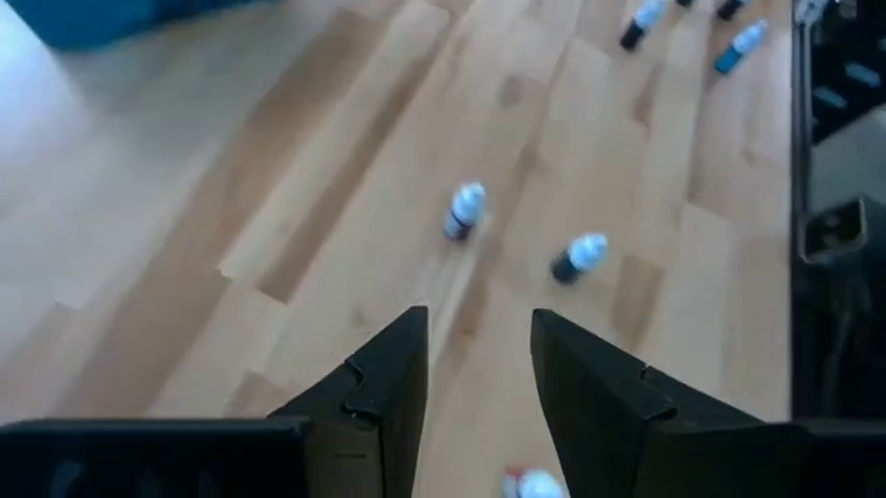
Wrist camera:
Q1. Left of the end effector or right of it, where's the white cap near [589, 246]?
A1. right

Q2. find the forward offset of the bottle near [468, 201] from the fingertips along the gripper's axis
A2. 0.16 m

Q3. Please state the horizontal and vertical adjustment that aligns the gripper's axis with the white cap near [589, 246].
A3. 0.07 m right, 0.03 m down

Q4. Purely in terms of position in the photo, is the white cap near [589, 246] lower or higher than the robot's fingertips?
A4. higher

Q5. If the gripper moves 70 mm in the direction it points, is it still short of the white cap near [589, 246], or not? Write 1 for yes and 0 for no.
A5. 1

